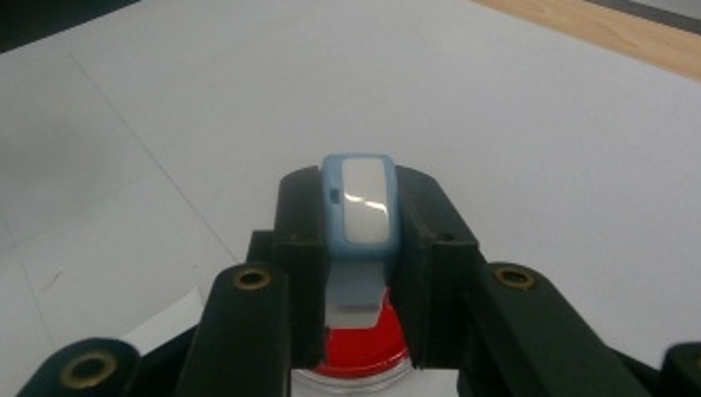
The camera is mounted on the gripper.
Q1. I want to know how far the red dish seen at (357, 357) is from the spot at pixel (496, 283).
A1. 127 millimeters

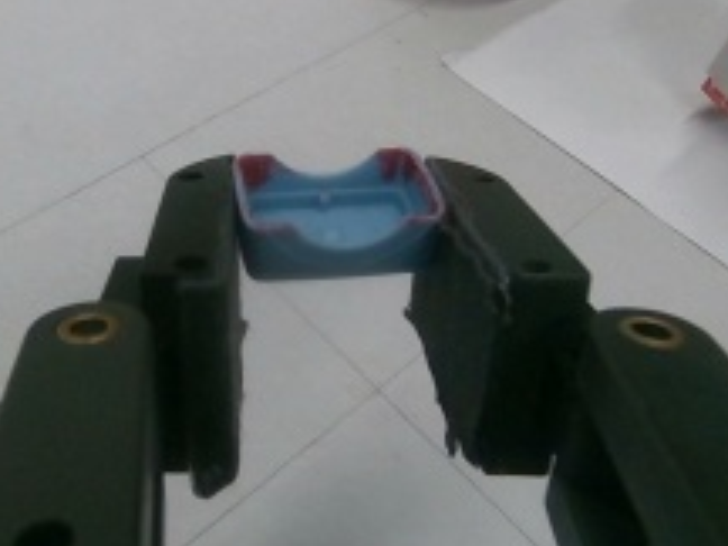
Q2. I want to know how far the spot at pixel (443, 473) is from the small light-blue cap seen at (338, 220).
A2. 87 millimeters

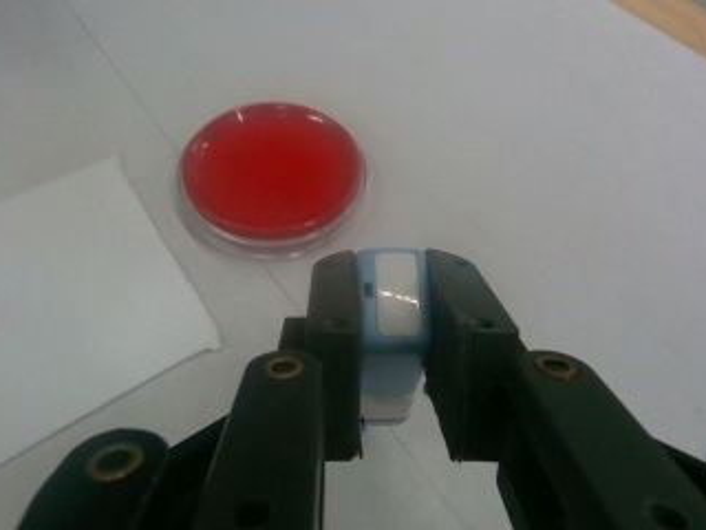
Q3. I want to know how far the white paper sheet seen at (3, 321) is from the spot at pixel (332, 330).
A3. 160 millimeters

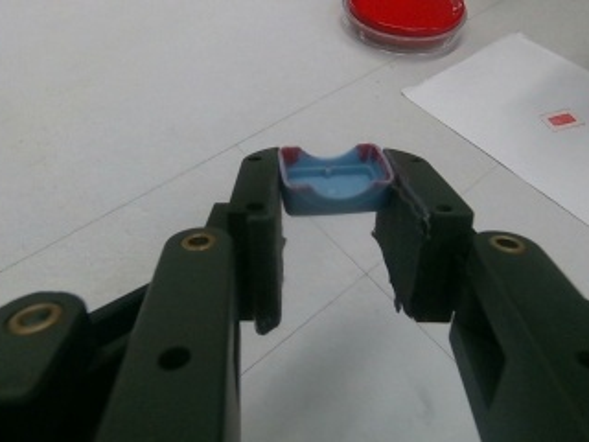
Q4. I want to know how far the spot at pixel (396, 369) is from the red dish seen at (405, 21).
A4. 206 millimeters

